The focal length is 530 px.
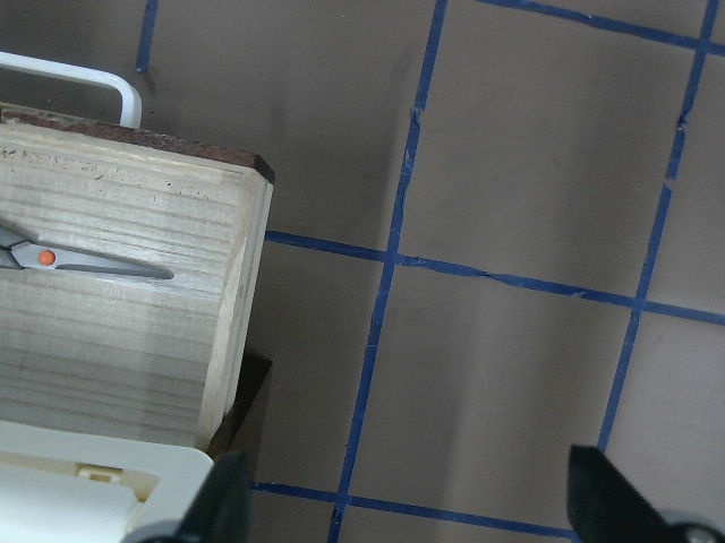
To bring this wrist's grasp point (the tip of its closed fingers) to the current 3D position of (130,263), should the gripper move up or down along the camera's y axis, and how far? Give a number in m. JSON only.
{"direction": "up", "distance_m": 0.063}

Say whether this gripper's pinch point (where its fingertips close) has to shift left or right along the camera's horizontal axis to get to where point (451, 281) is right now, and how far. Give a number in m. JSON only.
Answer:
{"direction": "right", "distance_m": 0.068}

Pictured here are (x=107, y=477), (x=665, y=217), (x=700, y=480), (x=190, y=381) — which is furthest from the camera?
(x=700, y=480)

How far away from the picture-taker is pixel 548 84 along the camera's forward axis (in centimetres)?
46.7

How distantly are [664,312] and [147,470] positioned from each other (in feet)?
1.511

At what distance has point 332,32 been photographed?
1.495ft

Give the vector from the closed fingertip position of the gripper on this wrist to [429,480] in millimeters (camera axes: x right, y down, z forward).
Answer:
(51, 145, 350)

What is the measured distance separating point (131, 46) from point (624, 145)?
0.443 m

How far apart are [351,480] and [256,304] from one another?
0.633 ft

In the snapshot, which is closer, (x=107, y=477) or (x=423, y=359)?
(x=107, y=477)

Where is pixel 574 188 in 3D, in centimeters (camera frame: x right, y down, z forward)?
(19.1, -7.6, 47.9)

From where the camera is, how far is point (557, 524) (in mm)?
521

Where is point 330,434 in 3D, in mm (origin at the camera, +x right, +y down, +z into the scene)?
(-33, 156, 502)

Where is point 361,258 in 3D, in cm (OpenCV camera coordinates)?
(-0.3, -1.2, 48.1)

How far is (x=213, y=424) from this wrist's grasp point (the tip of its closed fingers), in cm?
19.0

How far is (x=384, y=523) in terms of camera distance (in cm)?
51.4

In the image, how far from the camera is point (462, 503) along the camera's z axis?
1.689 feet

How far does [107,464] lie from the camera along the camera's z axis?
25.5 cm

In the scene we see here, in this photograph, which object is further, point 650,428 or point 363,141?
point 650,428

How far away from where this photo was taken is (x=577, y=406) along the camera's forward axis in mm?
506

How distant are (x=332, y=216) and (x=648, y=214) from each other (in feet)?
0.954

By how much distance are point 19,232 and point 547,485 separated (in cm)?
50.2

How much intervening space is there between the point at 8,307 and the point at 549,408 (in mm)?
458

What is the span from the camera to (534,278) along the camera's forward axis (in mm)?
489

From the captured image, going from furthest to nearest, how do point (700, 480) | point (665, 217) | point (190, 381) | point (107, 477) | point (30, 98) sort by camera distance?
point (700, 480)
point (665, 217)
point (30, 98)
point (190, 381)
point (107, 477)

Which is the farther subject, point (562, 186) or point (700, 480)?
point (700, 480)

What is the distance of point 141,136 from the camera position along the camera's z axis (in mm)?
289
